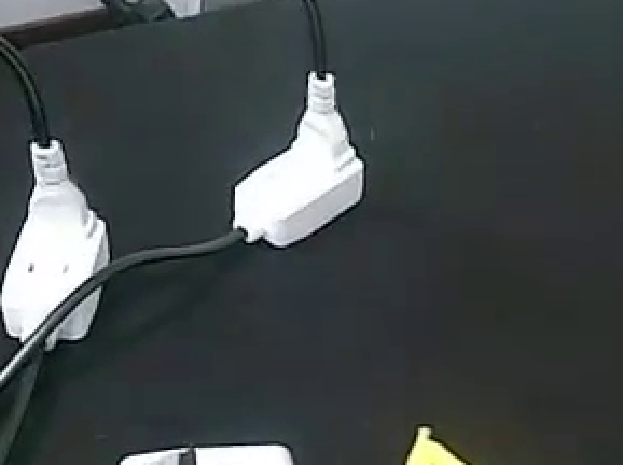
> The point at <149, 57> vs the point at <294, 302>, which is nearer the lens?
Going with the point at <294, 302>.
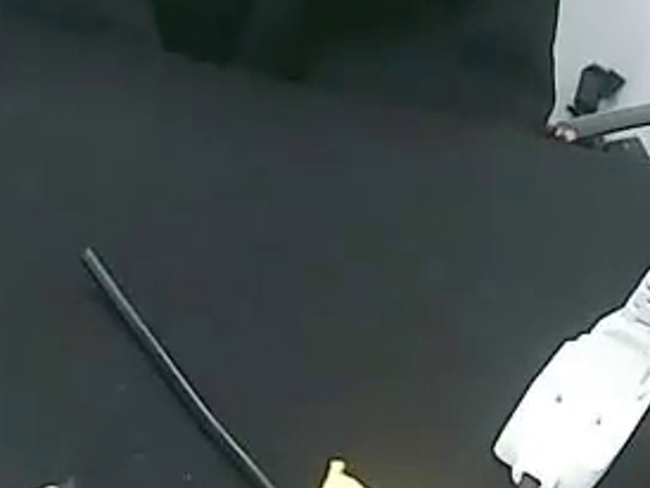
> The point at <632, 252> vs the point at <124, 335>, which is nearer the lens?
Going with the point at <124, 335>.
